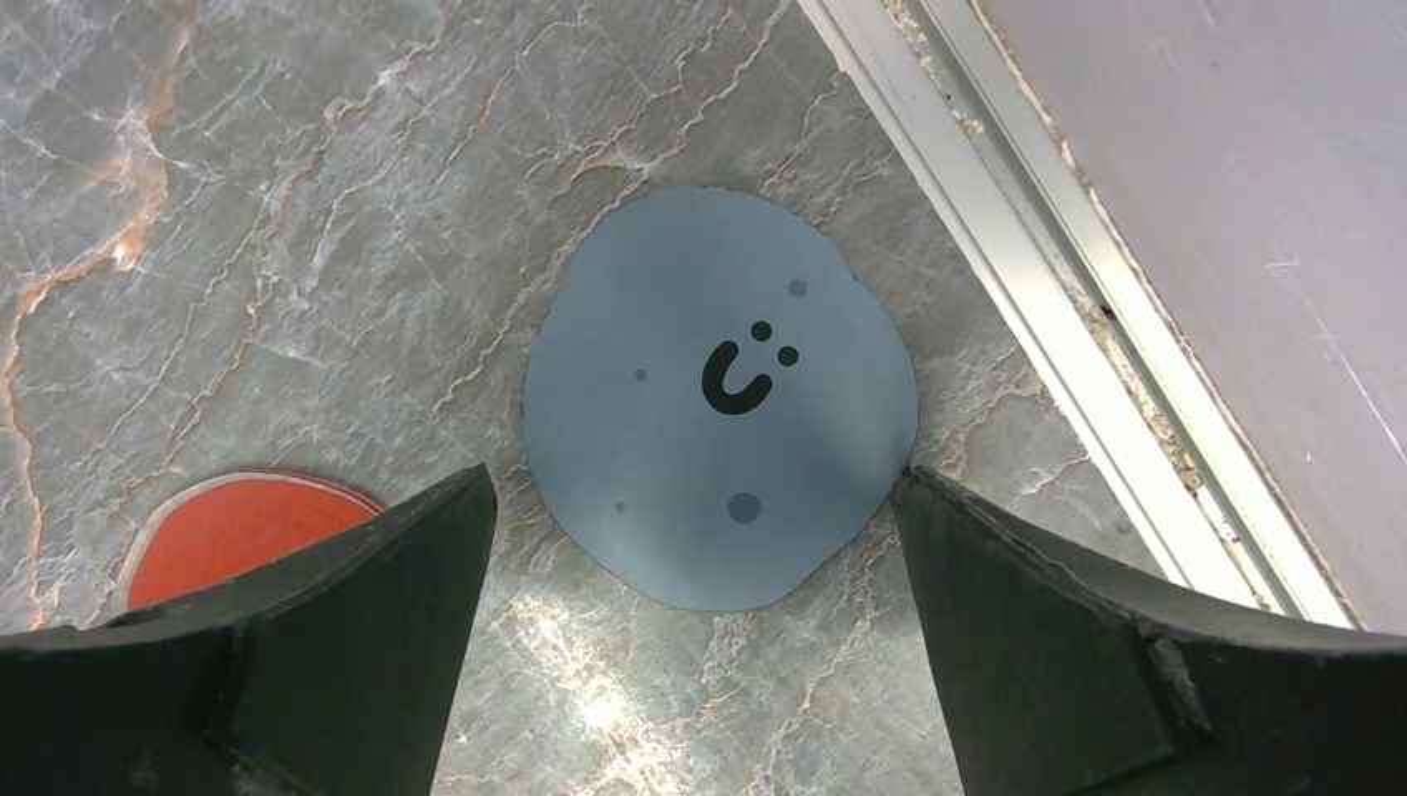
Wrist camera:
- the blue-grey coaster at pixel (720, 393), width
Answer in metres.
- 0.082 m
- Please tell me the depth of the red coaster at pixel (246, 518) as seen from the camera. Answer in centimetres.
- 16.5 cm
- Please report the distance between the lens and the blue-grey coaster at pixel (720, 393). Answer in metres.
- 0.153 m
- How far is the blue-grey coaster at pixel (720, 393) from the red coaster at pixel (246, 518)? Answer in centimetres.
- 11.4 cm
